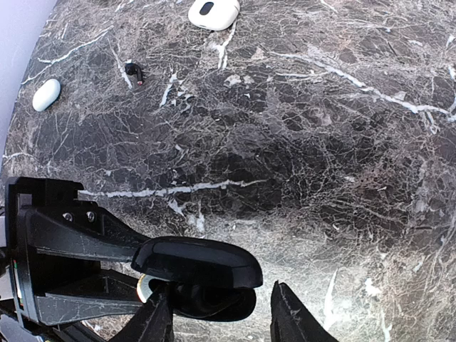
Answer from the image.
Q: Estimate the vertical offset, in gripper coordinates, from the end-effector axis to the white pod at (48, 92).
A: 6.8 centimetres up
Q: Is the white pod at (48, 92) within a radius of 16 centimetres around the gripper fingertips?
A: Nope
